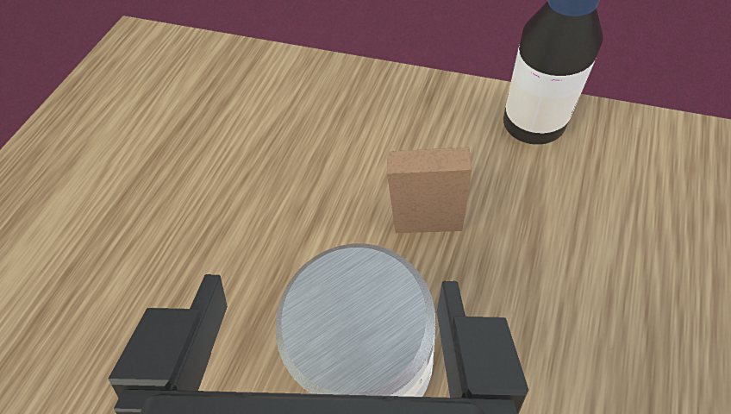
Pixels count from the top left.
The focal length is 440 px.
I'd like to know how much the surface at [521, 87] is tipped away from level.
approximately 90°
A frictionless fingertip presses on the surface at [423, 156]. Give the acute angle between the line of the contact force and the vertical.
approximately 0°
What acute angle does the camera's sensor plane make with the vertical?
approximately 59°
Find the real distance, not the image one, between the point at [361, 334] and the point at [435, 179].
approximately 11.6 centimeters
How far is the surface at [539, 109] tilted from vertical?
approximately 0°
